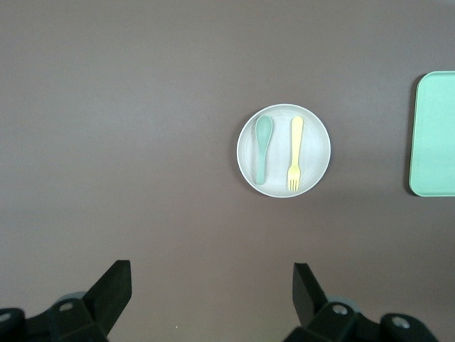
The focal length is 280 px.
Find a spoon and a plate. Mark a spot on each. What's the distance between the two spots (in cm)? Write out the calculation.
Spoon: pixel (263, 148), depth ~ 59.9 cm
Plate: pixel (278, 152), depth ~ 60.9 cm
Offset across the image ~ 3.5 cm
Depth offset = 60.9 - 59.9 = 1.0 cm
Total distance = sqrt(offset across the image**2 + depth offset**2) = sqrt(3.5**2 + 1.0**2) = 3.6 cm
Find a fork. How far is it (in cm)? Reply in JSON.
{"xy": [295, 154], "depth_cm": 60.4}
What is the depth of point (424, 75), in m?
0.580
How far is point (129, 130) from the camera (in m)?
0.612
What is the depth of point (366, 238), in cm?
63.3
